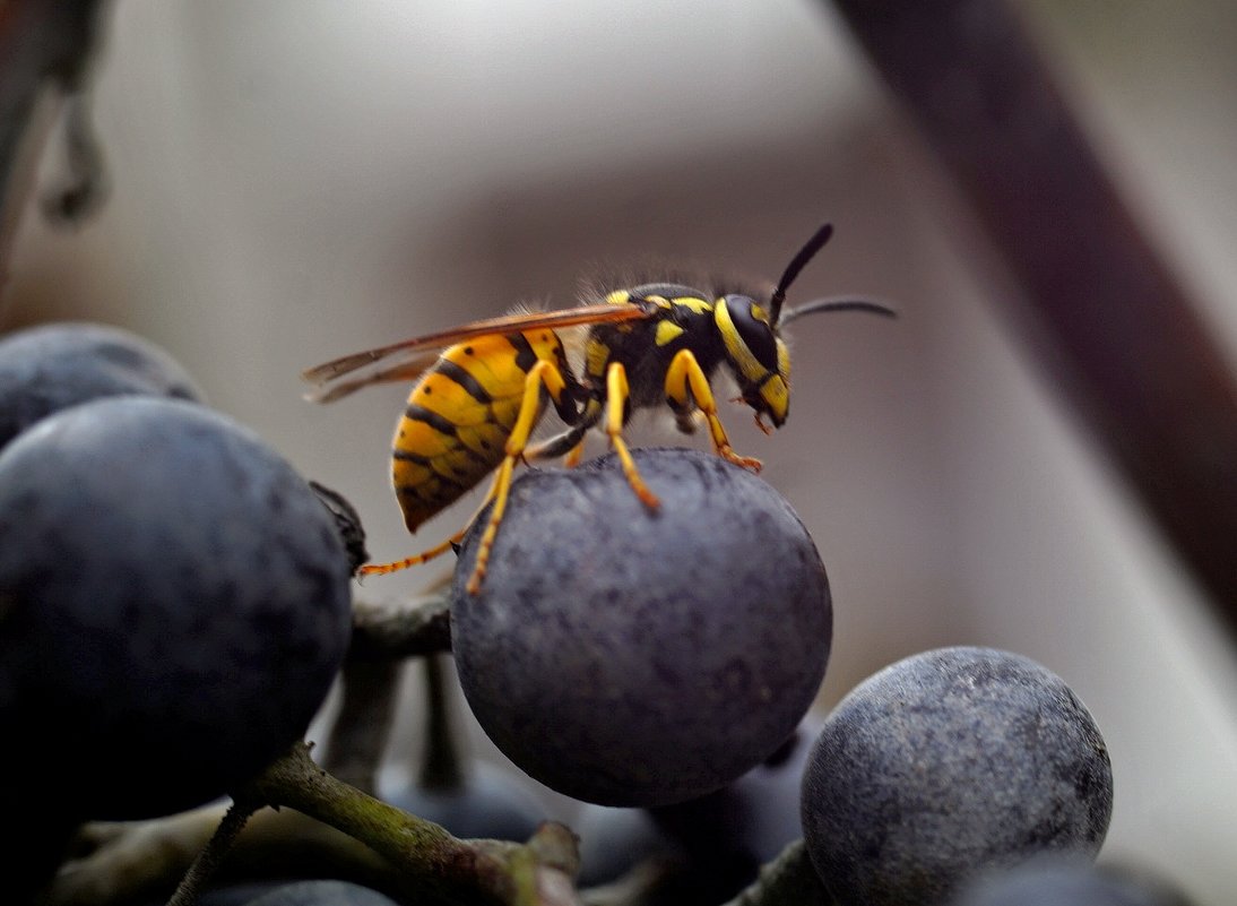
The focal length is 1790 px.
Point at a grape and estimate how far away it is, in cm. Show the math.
Location: (641, 628)
Edge pixels: (463, 676), (823, 579)
Apparent size = sqrt((823 - 463)**2 + (676 - 579)**2) = 373 px
True size ~ 1.1 cm
Distance from the camera = focal length * true size / apparent size = 1790 * 1.1 / 373 = 5.3 cm
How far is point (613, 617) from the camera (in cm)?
5.3
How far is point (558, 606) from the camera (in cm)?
5.3
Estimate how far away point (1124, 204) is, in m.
0.073
